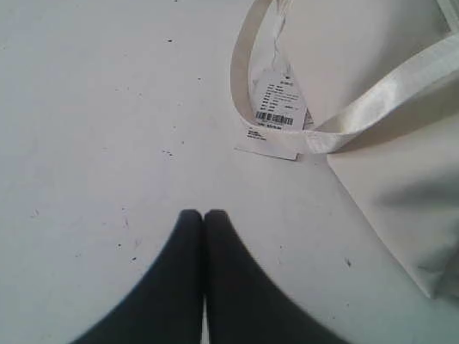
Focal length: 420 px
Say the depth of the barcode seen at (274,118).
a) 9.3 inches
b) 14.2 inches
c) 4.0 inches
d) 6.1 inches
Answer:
b
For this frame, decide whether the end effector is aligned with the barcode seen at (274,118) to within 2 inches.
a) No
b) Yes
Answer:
a
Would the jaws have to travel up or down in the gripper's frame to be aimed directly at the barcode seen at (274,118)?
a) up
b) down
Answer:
b
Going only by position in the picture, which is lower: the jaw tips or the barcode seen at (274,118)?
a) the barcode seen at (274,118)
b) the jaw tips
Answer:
b
